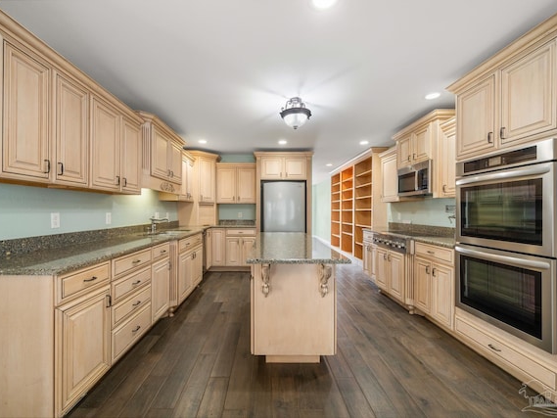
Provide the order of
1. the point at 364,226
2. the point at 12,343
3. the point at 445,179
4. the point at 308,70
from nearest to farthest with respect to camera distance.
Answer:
the point at 12,343, the point at 308,70, the point at 445,179, the point at 364,226

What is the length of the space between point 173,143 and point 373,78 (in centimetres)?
277

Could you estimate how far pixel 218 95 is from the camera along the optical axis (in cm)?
266

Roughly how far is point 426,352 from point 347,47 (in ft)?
8.71

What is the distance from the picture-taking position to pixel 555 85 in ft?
5.28

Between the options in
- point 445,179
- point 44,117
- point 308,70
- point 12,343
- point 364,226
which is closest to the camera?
point 12,343

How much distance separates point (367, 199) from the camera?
6.02 metres

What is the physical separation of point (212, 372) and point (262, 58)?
2.55 meters

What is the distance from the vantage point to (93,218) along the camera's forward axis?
2402 mm

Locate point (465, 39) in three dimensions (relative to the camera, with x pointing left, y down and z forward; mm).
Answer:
(-1386, -1261, 1883)

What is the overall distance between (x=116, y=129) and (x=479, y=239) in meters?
3.45

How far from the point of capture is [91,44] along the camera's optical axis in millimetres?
1815

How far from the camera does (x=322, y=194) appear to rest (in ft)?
31.9

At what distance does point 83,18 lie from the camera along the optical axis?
156cm

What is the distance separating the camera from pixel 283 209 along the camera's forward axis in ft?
16.1

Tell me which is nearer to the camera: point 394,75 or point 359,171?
point 394,75

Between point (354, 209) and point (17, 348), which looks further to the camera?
point (354, 209)

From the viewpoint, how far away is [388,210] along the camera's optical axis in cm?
477

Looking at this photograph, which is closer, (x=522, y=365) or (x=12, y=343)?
(x=12, y=343)

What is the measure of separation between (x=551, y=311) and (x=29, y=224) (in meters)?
3.61

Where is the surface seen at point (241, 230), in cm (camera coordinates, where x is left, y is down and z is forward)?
(75, 43, 483)

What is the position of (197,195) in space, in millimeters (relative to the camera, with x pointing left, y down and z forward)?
(1620, -271, 4764)

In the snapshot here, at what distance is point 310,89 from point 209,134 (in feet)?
6.69
